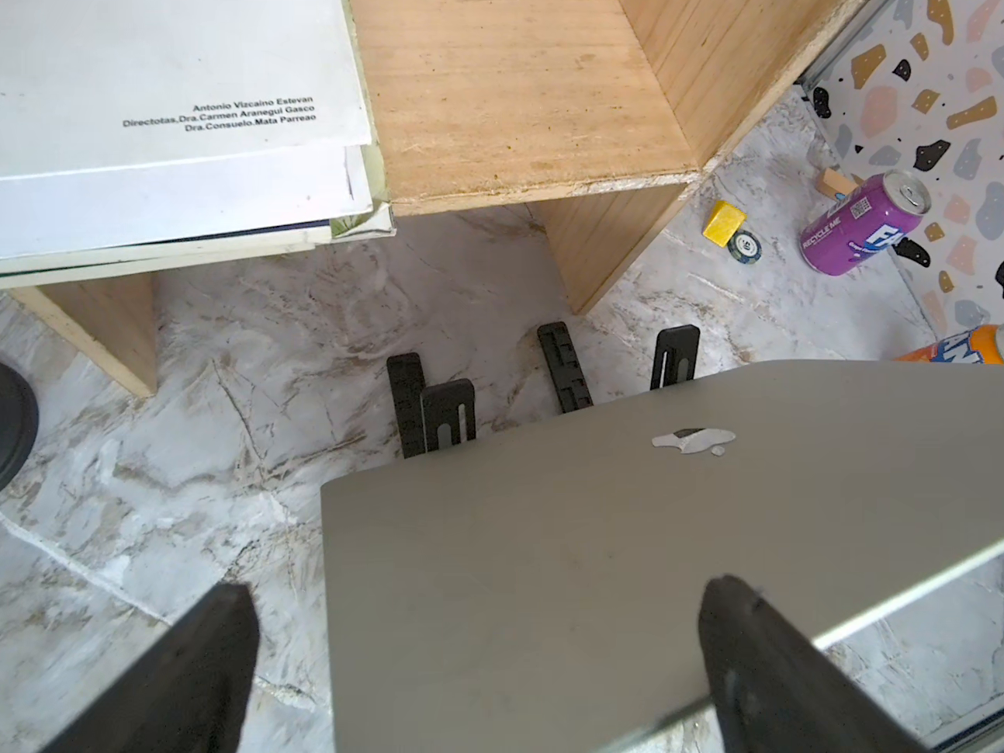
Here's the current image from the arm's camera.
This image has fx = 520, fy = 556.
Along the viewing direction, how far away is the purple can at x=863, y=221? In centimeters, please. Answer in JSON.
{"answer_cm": 53.2}

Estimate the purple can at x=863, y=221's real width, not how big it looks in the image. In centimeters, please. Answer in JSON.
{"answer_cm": 6.3}

